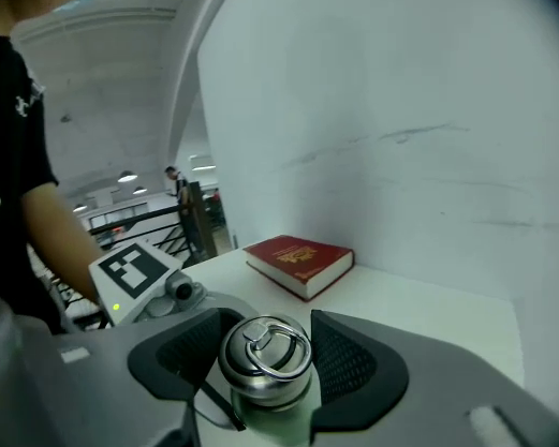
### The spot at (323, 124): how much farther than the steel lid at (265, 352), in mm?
approximately 294 millimetres

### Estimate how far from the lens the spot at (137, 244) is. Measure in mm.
approximately 140 millimetres

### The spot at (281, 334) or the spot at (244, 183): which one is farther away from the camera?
the spot at (244, 183)

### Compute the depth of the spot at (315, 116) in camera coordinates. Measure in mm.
approximately 370 millimetres

